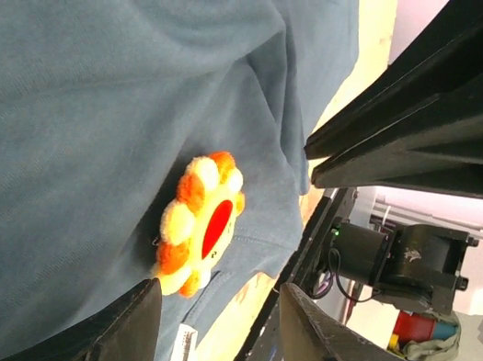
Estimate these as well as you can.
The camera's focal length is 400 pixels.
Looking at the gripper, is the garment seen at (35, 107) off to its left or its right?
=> left
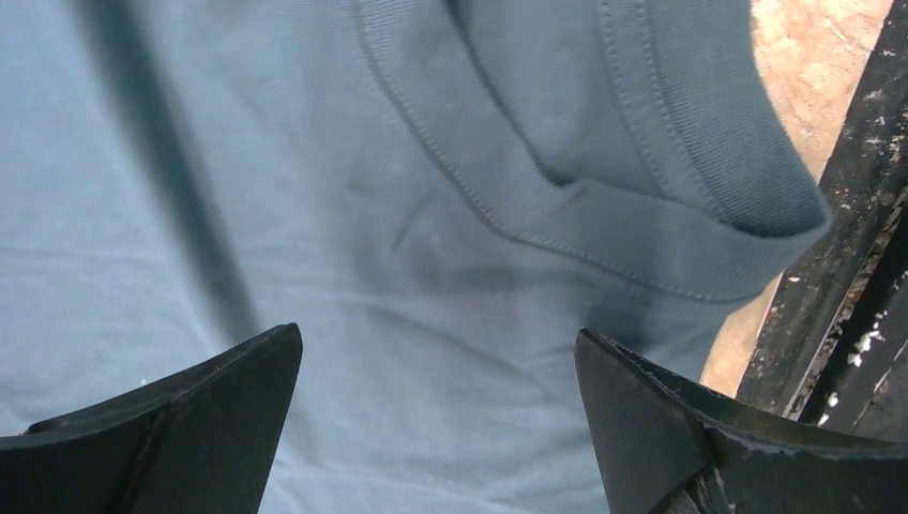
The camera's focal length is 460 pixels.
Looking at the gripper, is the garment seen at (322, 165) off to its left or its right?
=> left
